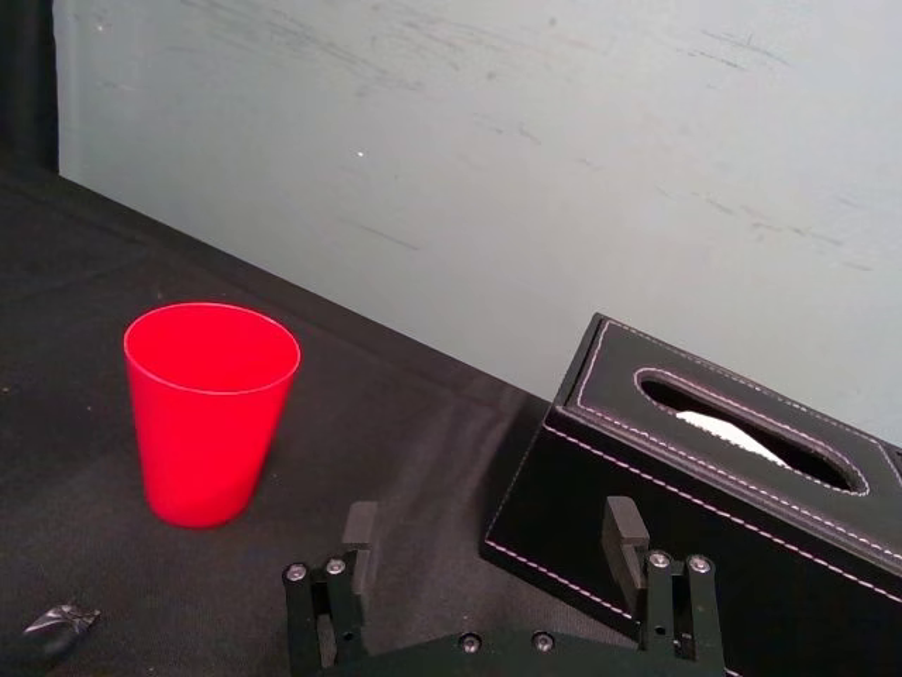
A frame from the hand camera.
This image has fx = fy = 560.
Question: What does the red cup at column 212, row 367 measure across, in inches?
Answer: 2.1 in

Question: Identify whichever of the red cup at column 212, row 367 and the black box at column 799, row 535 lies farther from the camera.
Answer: The red cup

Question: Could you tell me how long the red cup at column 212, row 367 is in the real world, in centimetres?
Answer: 9.4 cm

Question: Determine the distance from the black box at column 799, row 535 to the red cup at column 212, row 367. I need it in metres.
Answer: 0.256 m

